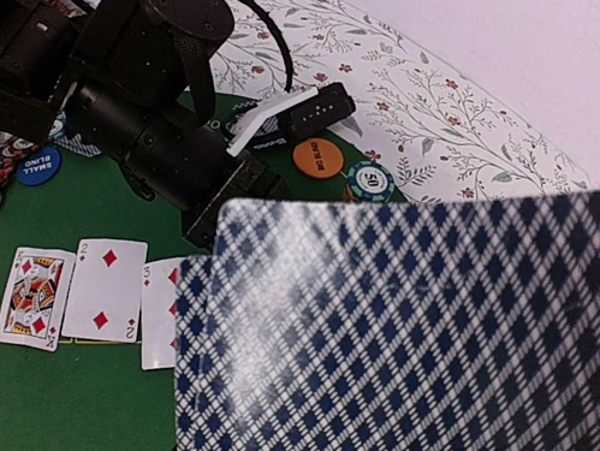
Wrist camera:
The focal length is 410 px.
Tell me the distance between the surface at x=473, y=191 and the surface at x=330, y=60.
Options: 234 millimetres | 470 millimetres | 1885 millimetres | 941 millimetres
234 millimetres
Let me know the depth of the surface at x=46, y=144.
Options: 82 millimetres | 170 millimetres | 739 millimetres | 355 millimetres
355 millimetres
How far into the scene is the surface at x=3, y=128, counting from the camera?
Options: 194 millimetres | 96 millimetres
194 millimetres
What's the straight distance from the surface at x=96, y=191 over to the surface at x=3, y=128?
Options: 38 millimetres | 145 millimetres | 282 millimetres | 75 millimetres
145 millimetres
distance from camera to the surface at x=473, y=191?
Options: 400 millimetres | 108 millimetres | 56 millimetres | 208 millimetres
400 millimetres
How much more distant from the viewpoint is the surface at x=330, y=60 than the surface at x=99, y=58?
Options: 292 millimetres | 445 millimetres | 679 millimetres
292 millimetres
